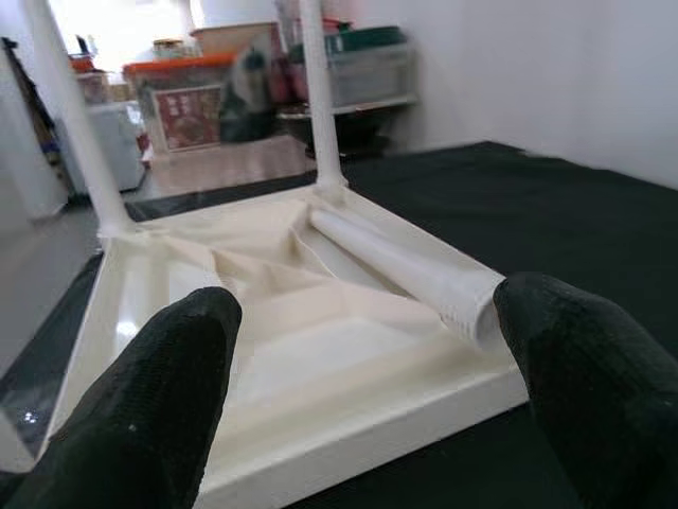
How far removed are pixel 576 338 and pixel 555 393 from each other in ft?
0.041

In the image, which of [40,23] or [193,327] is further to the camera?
[40,23]

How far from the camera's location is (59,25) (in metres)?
0.487

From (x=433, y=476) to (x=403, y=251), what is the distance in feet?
0.609

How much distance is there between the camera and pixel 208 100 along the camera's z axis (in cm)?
140.2

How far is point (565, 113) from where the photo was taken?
0.808 metres

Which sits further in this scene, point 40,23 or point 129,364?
point 40,23

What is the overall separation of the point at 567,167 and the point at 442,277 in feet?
1.928

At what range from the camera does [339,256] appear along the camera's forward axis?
0.499 metres

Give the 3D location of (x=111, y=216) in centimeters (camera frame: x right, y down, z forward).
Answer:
(-32.3, -5.2, 60.4)

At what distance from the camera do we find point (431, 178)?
31.51 inches

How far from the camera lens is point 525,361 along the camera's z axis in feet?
0.285

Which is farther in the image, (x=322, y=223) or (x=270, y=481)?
(x=322, y=223)

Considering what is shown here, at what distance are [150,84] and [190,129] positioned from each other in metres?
0.172

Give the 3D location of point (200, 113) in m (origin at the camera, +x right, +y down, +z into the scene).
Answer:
(-0.464, -0.456, 1.411)

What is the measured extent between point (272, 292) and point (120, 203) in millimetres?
323

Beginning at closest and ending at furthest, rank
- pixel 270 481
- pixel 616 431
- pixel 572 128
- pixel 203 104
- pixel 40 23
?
pixel 616 431 < pixel 270 481 < pixel 40 23 < pixel 572 128 < pixel 203 104

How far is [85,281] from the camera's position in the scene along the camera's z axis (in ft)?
1.756

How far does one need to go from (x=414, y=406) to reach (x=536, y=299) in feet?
0.638

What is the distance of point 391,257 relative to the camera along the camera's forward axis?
38.8 cm

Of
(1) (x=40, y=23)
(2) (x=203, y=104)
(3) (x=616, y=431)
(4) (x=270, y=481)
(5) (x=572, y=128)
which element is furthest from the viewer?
(2) (x=203, y=104)

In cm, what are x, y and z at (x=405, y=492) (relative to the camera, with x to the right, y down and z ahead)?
(3.5, 13.3, 24.2)

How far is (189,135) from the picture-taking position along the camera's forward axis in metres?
1.425
